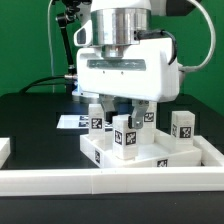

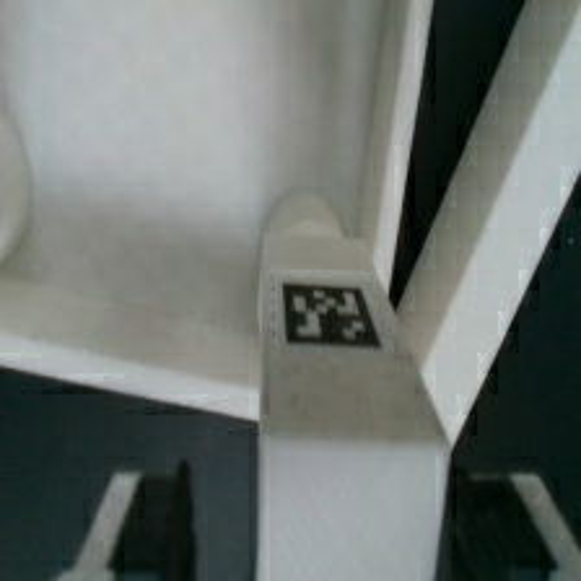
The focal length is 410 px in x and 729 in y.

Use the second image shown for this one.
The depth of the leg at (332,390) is 7.5 cm.
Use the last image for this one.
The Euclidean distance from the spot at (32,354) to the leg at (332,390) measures 11.3 cm.
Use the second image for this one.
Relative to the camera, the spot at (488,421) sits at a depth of 18.1 cm.
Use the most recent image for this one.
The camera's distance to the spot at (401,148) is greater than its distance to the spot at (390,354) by 3.9 cm.
